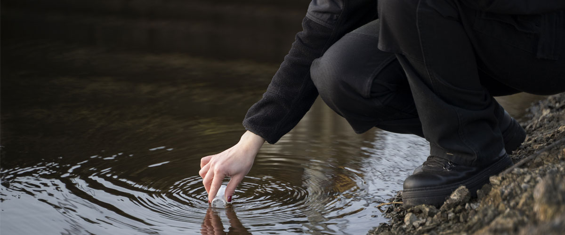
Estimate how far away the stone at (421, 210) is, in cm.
294.6
